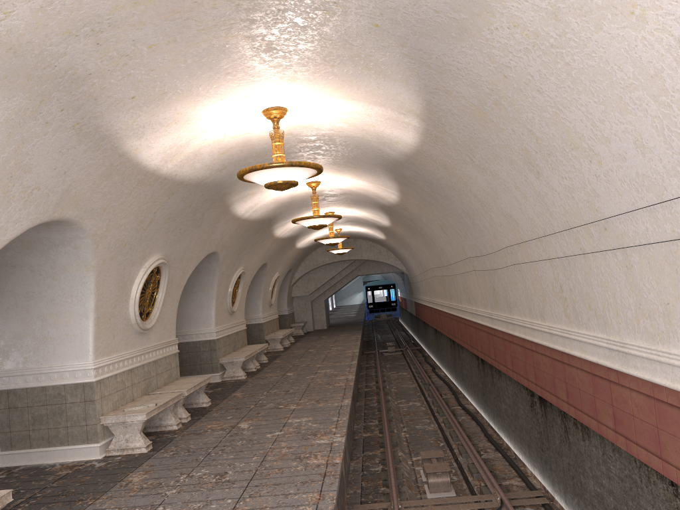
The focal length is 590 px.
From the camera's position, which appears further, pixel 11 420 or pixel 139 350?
pixel 139 350

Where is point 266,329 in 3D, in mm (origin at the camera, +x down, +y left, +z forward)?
(2523, 2500, 20063)

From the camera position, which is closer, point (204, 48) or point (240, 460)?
point (204, 48)

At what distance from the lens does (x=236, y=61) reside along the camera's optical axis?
17.6ft

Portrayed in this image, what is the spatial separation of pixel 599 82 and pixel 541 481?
6.31 meters

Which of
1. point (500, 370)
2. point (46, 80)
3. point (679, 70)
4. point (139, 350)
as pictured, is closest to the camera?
point (679, 70)

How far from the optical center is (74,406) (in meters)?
7.53

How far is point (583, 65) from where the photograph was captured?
335 centimetres

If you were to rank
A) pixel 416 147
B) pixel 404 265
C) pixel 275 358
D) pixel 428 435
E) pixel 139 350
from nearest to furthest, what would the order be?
pixel 416 147 < pixel 139 350 < pixel 428 435 < pixel 275 358 < pixel 404 265

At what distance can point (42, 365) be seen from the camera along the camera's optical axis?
24.9 ft

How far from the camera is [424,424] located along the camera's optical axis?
40.4ft

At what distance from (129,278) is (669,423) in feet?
22.6

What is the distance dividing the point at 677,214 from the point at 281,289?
22552mm

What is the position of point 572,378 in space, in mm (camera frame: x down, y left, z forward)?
(1267, -2374, 6024)

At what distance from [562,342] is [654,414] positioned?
191 cm

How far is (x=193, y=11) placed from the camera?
4367mm

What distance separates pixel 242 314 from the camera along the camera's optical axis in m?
16.5

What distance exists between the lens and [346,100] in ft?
21.2

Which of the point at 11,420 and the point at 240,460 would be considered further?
the point at 11,420

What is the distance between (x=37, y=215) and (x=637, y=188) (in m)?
5.16

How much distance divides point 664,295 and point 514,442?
20.4 feet

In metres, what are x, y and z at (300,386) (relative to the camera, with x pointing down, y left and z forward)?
(2.61, 0.79, 11.71)

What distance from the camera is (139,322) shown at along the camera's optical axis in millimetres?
8858
